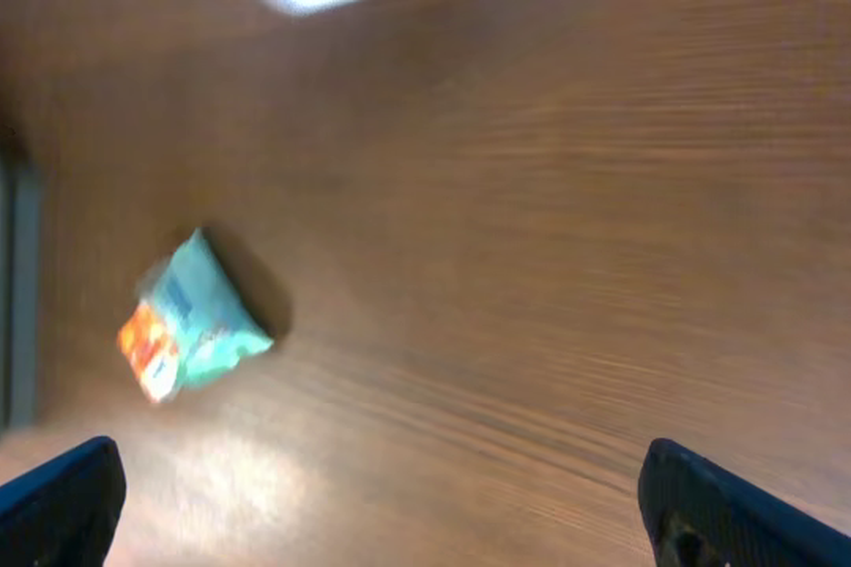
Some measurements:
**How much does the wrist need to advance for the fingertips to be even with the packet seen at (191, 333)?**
About 10.1 inches.

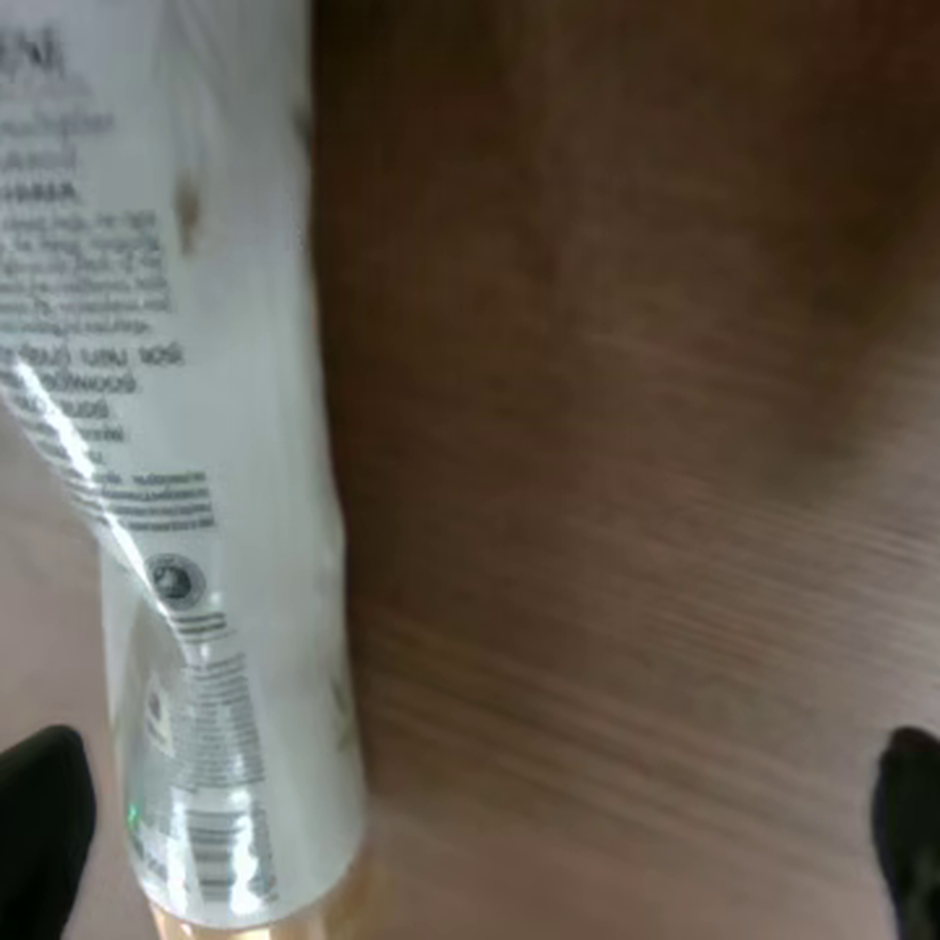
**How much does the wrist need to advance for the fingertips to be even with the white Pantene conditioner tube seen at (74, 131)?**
About 0.5 inches.

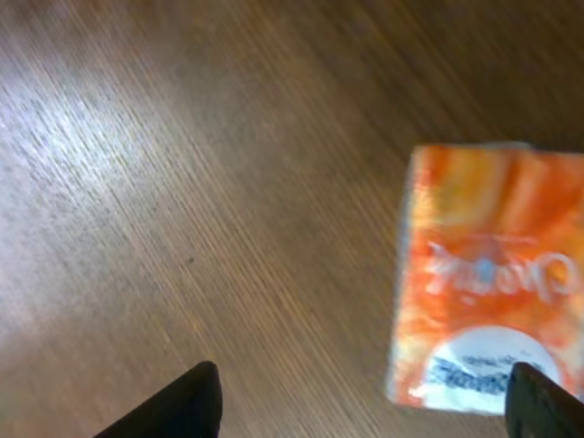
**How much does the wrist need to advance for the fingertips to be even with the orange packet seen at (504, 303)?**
About 1.0 inches.

